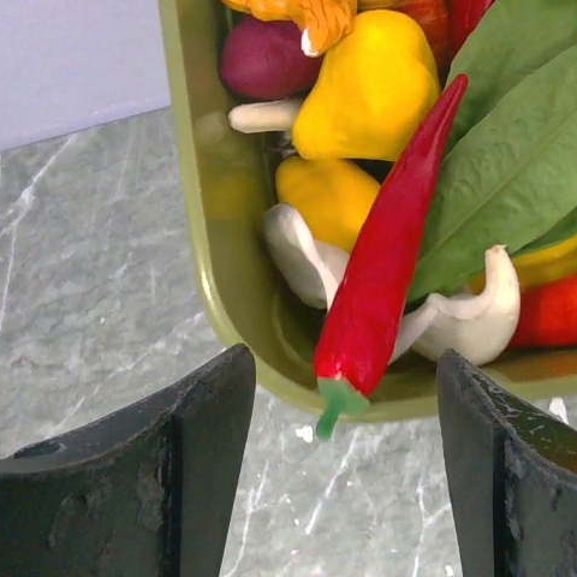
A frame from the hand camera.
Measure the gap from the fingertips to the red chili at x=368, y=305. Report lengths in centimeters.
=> Around 5.9 cm
